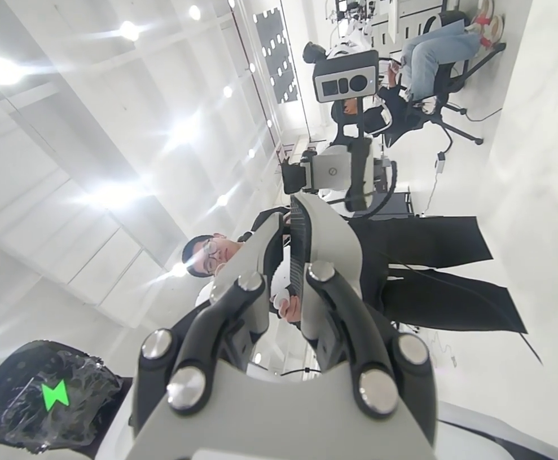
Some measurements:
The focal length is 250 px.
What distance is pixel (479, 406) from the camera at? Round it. 7 feet
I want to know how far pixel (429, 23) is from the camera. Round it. 7 feet
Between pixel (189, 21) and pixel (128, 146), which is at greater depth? Pixel (189, 21)
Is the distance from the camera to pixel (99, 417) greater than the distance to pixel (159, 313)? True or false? False
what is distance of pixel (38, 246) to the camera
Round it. 10 feet
